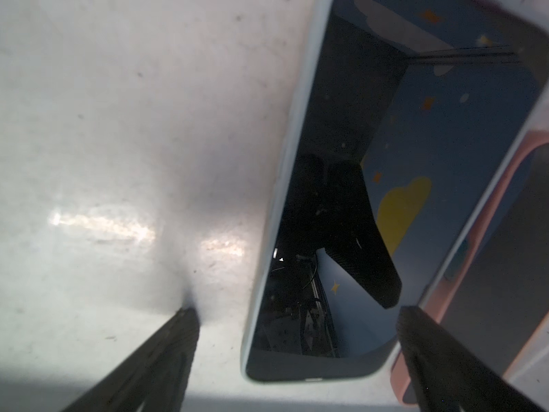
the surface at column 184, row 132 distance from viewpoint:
0.07 metres
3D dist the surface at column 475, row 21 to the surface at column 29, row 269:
0.15 metres
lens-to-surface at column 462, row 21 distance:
0.06 metres
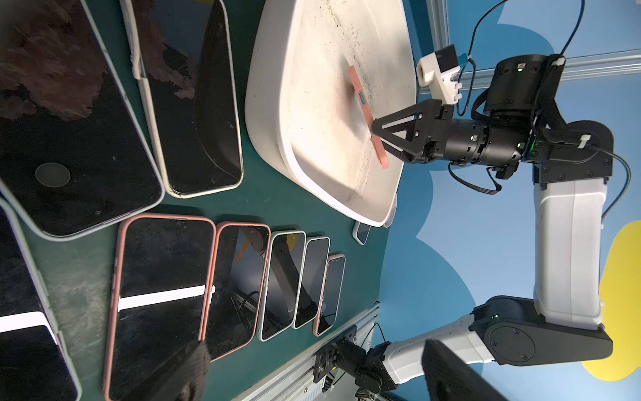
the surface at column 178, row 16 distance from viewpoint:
0.17 metres
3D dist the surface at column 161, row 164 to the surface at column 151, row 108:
0.04 metres
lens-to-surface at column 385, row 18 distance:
0.33 metres
